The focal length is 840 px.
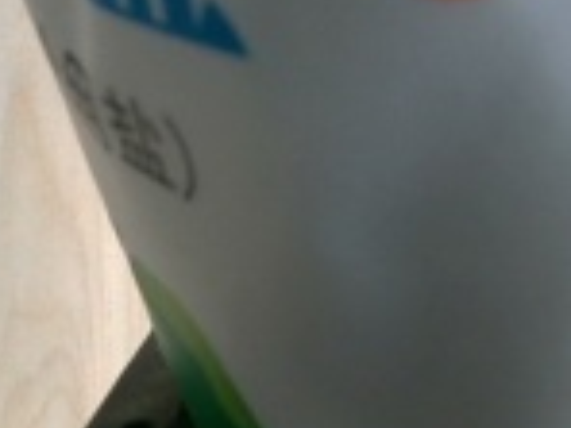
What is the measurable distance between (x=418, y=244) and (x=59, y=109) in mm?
183

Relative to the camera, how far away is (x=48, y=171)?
0.732 ft

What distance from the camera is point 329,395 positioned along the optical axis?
0.208 feet

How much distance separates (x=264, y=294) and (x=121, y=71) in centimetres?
1.8

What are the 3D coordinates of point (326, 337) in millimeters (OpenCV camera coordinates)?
(3, 9, 61)

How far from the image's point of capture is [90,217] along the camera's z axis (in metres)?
0.241

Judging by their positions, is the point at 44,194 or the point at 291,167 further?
the point at 44,194

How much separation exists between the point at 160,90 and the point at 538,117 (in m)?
0.025

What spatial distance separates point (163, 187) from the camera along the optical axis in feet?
0.203

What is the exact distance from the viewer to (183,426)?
8.1 centimetres

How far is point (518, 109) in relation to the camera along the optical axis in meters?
0.048

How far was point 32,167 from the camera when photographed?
0.718ft

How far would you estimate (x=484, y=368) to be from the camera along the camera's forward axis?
0.187 feet

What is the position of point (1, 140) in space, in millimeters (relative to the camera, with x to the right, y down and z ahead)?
(-66, -17, 209)

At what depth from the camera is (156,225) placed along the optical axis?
0.214ft

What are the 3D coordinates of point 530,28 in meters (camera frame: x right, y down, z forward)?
(0.013, -0.010, 0.046)

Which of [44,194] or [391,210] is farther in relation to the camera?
[44,194]
